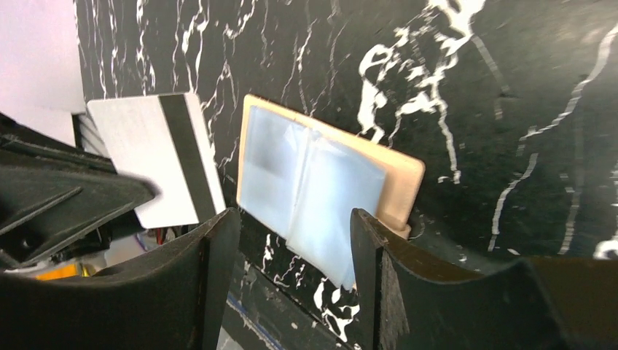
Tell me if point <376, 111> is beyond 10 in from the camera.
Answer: No
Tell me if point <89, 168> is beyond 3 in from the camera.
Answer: Yes
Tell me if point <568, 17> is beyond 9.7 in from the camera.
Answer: No
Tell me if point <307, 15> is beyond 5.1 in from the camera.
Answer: Yes
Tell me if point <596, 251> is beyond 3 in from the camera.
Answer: Yes
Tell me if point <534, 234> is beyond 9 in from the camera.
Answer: No
